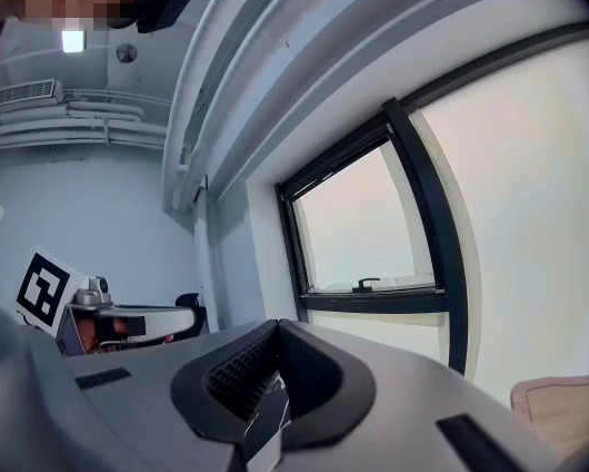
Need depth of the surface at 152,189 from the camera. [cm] 156.5
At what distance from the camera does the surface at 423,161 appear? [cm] 56.2
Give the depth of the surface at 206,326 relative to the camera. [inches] 50.1
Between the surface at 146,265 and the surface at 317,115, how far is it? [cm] 198.4
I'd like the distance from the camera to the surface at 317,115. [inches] 26.2
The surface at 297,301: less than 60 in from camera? yes
